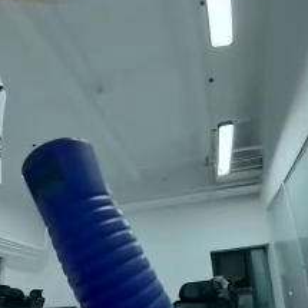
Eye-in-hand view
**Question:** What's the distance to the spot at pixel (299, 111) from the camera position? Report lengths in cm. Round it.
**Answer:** About 219cm from the camera.

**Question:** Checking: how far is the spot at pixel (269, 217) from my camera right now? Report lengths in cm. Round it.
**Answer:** 381cm, roughly.

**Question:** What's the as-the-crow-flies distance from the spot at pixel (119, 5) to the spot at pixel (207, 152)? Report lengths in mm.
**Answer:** ~2872mm

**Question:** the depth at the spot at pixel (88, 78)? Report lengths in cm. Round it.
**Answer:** Looks like 294cm.

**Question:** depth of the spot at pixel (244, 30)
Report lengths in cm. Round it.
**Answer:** I'd say 255cm.

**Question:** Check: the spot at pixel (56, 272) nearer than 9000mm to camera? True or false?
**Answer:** true

